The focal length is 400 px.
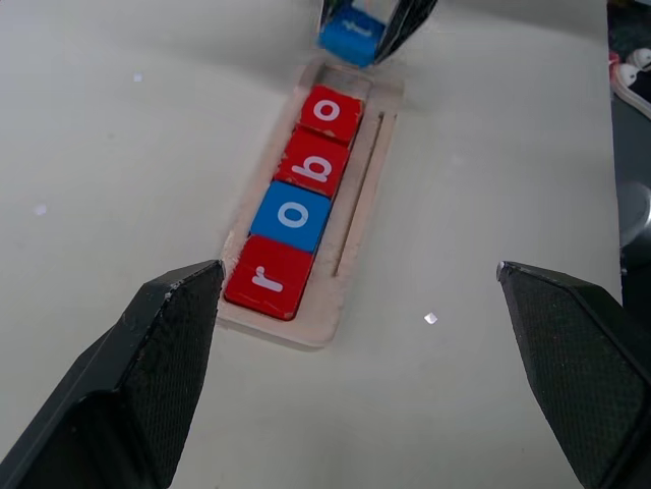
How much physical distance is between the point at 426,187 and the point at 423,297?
0.062m

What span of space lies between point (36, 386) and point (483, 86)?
0.282 meters

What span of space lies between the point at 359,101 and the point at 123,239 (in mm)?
140

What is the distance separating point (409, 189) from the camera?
0.694 feet

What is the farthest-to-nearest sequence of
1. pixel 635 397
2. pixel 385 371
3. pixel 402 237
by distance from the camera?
pixel 402 237 → pixel 385 371 → pixel 635 397

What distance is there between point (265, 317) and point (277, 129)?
104 millimetres

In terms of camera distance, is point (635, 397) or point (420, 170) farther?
point (420, 170)

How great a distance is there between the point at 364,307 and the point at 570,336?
11.2cm

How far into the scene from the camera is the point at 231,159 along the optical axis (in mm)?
206

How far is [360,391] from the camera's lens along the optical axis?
165 millimetres

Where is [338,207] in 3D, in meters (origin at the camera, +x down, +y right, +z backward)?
(-0.019, 0.006, -0.196)

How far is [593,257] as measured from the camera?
20.8 centimetres

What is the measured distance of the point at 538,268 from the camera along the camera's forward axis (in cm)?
9.3

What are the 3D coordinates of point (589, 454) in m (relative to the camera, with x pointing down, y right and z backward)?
(0.035, 0.045, -0.067)

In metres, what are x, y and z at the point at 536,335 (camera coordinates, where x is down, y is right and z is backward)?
(0.019, 0.045, -0.084)

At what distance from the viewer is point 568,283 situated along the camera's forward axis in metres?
0.078

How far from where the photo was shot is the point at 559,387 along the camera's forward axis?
0.249 feet

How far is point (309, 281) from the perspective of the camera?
0.177 meters

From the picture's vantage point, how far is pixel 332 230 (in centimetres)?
19.0

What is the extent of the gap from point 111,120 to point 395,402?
0.196 meters

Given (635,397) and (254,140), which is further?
(254,140)

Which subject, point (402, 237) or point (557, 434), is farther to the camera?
point (402, 237)

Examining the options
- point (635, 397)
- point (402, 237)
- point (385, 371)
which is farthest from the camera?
point (402, 237)
